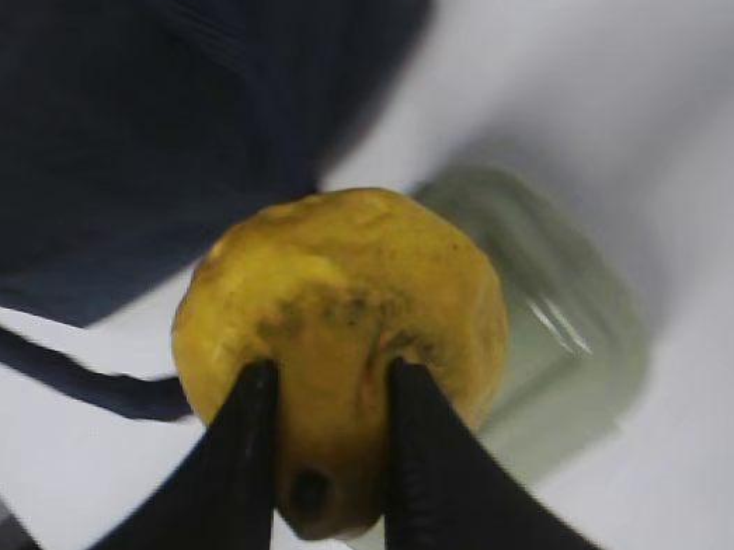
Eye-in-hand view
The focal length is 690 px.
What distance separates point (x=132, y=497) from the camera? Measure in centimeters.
36.2 cm.
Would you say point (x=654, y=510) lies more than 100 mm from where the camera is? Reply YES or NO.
YES.
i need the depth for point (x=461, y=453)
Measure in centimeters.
8.8 cm.
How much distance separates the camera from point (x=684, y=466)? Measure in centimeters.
30.3 cm.
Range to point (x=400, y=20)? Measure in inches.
12.4 in.
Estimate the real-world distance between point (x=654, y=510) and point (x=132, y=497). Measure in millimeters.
254 mm.
